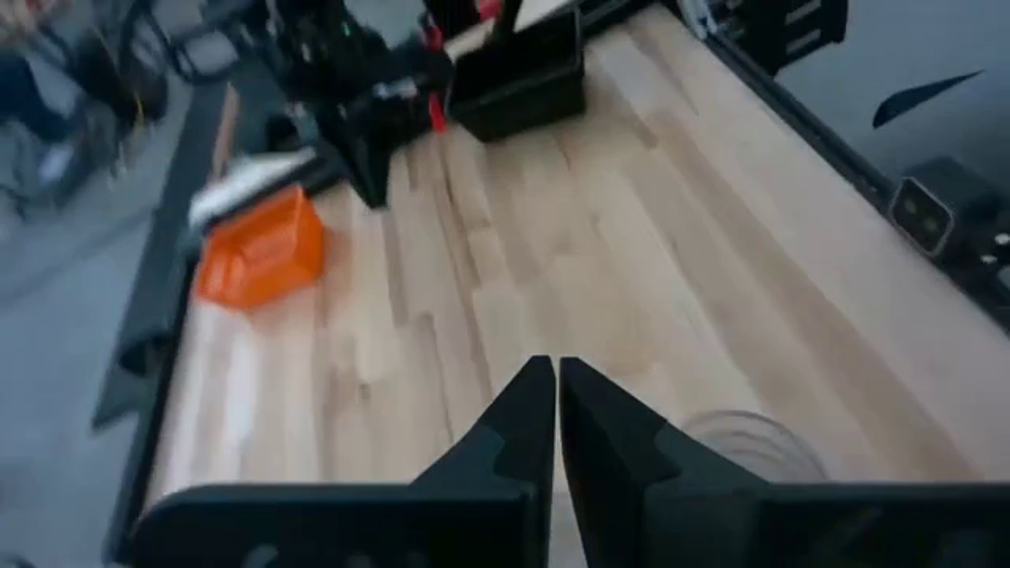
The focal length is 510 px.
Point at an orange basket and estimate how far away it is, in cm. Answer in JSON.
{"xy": [250, 283], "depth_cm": 59.1}
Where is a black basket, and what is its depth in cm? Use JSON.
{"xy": [516, 92], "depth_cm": 52.6}
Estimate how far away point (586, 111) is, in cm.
55.7
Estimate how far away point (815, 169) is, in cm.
40.7
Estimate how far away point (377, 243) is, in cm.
59.2
